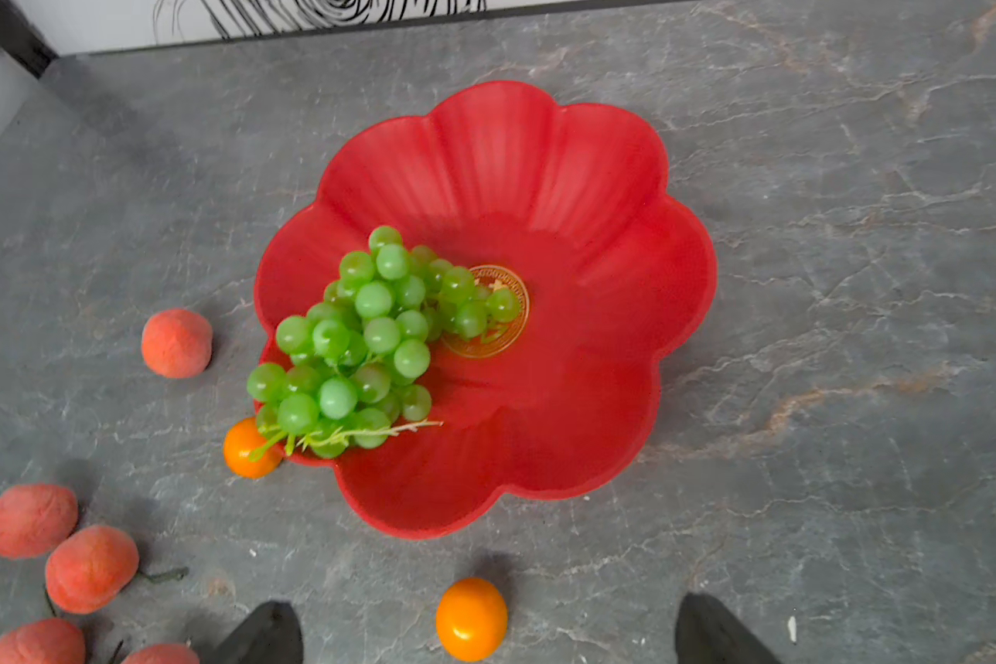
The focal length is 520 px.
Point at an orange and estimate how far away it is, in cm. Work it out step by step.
Position in the image: (474, 608)
Edges: (436, 619), (507, 619)
Size in pixels = 507 - 436 = 71 px
Real size ≈ 3.2 cm
Depth = focal length × real size / size in pixels = 520 × 3.2 / 71 = 23.4 cm
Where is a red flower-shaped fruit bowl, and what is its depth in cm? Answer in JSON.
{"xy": [510, 180], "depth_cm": 34.0}
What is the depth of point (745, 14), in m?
0.369
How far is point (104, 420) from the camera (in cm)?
36.8
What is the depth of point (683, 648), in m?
0.093
